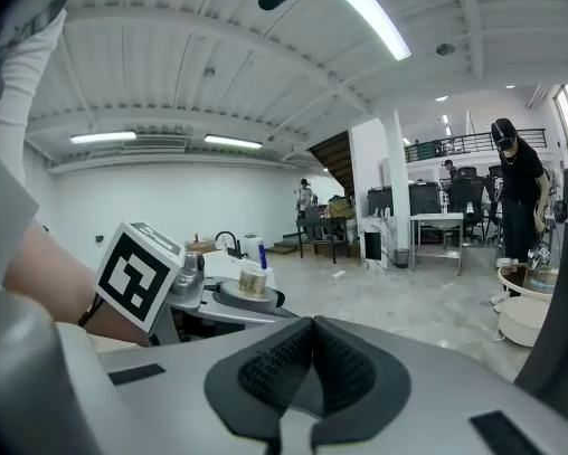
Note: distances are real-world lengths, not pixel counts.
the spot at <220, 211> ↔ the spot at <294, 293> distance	3.25 m
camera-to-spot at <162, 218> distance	3.80 m
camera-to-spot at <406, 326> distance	1.10 m
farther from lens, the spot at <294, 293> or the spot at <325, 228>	the spot at <325, 228>
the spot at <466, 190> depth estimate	1.59 m
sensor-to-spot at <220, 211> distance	4.56 m
